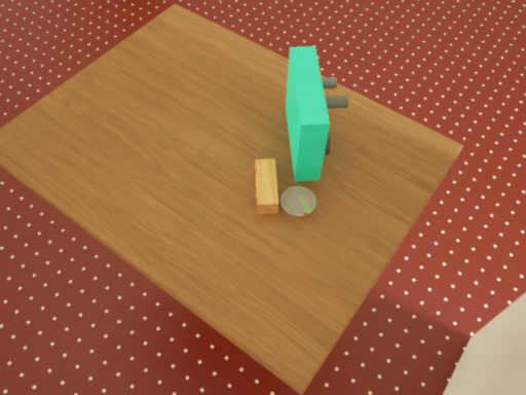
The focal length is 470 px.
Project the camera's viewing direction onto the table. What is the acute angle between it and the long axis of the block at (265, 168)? Around 3 degrees.
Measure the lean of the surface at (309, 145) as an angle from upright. Around 0 degrees.
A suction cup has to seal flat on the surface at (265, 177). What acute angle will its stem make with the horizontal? Around 90 degrees.
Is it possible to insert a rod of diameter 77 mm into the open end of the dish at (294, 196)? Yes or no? No.
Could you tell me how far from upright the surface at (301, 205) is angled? Around 89 degrees.
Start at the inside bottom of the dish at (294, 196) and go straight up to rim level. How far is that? Around 8 mm.
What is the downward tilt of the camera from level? Around 56 degrees.
